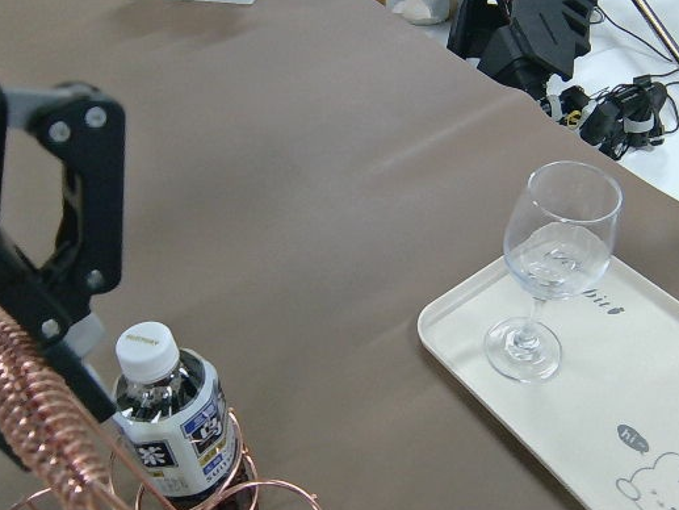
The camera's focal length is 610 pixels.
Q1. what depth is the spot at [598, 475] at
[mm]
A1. About 475 mm.

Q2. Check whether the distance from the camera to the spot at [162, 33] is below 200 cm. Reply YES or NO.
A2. YES

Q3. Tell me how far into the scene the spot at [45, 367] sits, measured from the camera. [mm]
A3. I'd say 189 mm.

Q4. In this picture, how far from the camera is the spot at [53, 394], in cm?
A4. It's 18.3 cm away.

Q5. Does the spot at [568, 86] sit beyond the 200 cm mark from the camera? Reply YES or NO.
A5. NO

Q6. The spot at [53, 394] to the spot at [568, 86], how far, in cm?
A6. Somewhere around 100.8 cm.

